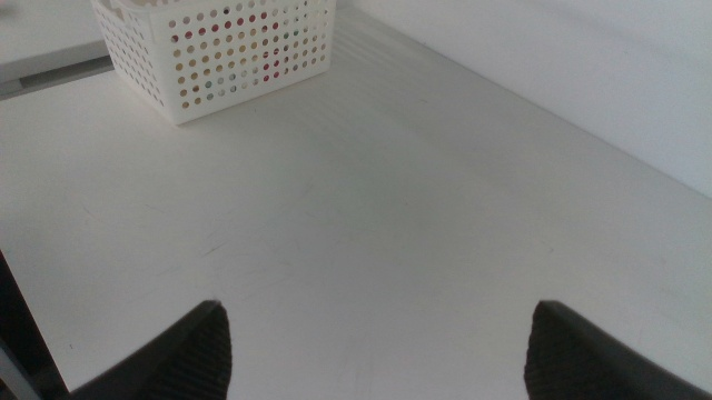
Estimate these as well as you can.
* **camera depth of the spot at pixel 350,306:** 426 millimetres
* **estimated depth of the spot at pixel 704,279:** 467 millimetres
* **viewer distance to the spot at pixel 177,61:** 537 millimetres
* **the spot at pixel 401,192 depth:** 529 millimetres
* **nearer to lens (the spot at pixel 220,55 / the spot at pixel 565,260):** the spot at pixel 565,260
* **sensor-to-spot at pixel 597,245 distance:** 492 millimetres
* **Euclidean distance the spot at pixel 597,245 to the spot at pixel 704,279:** 96 millimetres
